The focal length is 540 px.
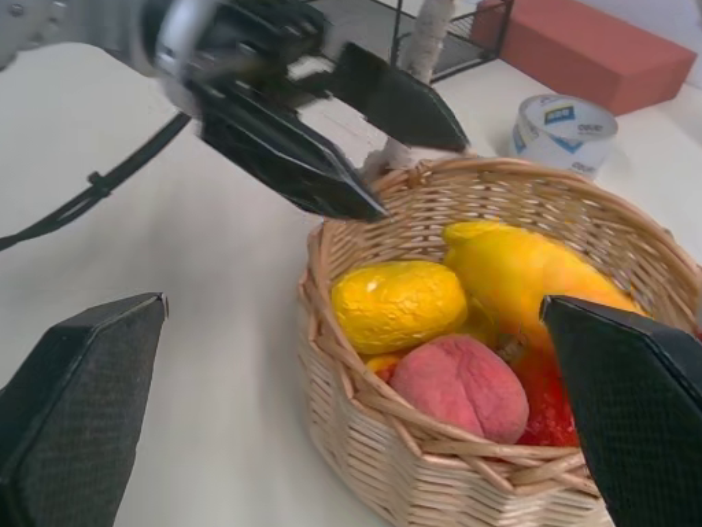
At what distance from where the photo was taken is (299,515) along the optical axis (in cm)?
26.2

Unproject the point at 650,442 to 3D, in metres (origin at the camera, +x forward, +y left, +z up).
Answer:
(0.071, -0.038, -0.023)

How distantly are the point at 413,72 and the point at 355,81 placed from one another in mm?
32

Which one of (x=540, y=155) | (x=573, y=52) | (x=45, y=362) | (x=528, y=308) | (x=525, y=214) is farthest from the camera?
(x=573, y=52)

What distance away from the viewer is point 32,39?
0.684ft

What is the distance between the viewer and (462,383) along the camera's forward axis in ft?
0.753

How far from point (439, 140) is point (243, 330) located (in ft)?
0.560

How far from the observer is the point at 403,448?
0.689ft

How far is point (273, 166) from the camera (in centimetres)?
17.3

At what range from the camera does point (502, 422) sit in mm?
217

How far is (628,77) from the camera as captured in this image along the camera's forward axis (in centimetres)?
56.5

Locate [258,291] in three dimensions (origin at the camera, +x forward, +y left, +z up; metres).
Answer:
(0.363, 0.062, -0.019)

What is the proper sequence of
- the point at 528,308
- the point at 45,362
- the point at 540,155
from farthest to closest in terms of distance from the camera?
1. the point at 540,155
2. the point at 528,308
3. the point at 45,362

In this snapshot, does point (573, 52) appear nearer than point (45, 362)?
No

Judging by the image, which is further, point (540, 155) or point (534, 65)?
point (534, 65)

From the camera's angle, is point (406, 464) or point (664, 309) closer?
point (406, 464)

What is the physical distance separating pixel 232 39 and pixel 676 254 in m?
0.234

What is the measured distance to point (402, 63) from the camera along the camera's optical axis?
10.28 inches

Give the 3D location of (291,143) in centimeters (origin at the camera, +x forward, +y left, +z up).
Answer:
(17.1, 1.9, 3.8)

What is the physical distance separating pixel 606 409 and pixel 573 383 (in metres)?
0.011

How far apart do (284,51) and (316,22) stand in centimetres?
2.3

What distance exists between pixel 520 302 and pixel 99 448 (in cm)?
23.6

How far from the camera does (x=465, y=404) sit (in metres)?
0.222
